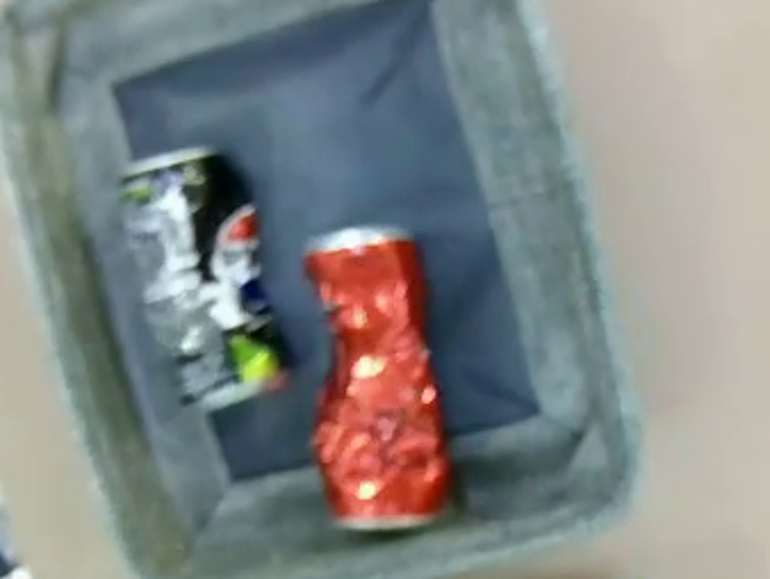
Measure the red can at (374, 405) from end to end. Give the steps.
Real size: about 12.5 cm
Endpoints: (349, 229), (392, 529)
Size in the image = sqrt((392 - 349)^2 + (529 - 229)^2) = 303 px
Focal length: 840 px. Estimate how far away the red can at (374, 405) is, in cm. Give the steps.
Depth = focal length * real size / size in the image = 840 * 12.5 / 303 = 34.7 cm
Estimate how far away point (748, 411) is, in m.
0.38
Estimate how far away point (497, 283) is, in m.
0.38
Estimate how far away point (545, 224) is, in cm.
35.4
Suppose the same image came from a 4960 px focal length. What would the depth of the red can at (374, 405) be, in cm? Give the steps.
Depth = focal length * real size / size in the image = 4960 * 12.5 / 303 = 204.6 cm
